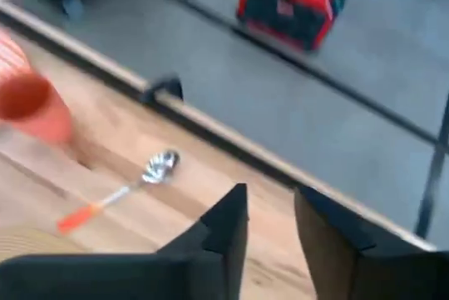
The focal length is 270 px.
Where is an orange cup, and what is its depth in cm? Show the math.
Position in the image: (26, 105)
Edges: (25, 133), (38, 74)
Apparent span = √((38 − 25)² + (133 − 74)²) = 60 px
True span ≈ 8.2 cm
Distance from the camera = focal length × true span ÷ apparent span = 270 × 8.2 ÷ 60 = 36.9 cm
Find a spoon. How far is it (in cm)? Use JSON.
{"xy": [162, 163], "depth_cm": 45.7}
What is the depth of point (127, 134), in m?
0.46
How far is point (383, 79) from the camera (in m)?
1.75
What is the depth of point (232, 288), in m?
0.07
